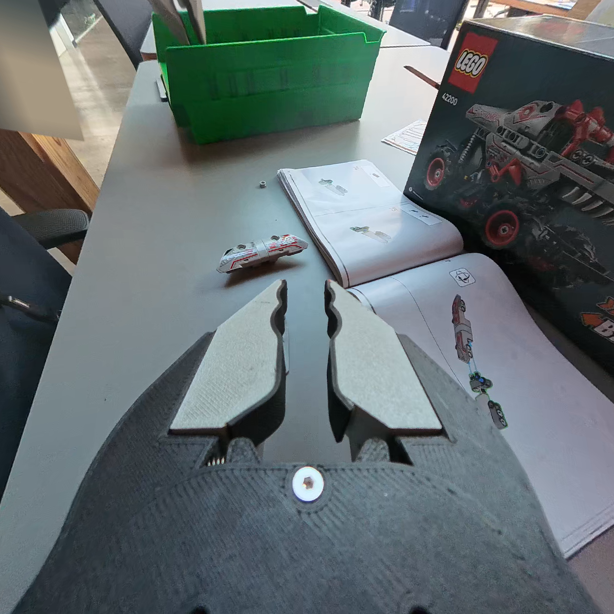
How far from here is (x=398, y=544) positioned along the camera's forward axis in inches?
1.67

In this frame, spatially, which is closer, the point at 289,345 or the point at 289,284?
the point at 289,345

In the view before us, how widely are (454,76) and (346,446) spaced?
0.293 meters

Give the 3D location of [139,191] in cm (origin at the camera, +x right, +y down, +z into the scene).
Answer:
(-19.8, -13.7, 30.4)

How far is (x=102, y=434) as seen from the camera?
0.158 meters

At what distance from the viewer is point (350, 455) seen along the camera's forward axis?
0.154 m

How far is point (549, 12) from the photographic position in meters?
1.284

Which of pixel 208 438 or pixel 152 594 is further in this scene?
pixel 208 438

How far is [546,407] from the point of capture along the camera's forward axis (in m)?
0.170

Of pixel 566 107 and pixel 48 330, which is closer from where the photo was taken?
pixel 566 107

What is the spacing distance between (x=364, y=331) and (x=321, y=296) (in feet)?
0.415

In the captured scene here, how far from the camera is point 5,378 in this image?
0.190 metres

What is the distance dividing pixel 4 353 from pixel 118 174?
0.238 meters

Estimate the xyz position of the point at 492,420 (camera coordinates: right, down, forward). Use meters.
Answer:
(0.119, 0.072, 0.165)

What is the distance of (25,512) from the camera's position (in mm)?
137

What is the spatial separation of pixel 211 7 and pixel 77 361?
55.62 inches

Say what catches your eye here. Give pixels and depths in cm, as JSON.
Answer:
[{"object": "grey table", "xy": [159, 232], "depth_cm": 26.4}, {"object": "open instruction booklet", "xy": [372, 226], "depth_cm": 25.7}, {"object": "green bin", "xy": [265, 86], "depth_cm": 33.3}, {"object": "small grey bush", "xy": [262, 184], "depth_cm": 31.0}, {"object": "black set box", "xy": [531, 159], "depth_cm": 18.1}, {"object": "chair", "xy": [50, 226], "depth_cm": 39.6}]

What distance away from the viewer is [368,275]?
0.741 feet
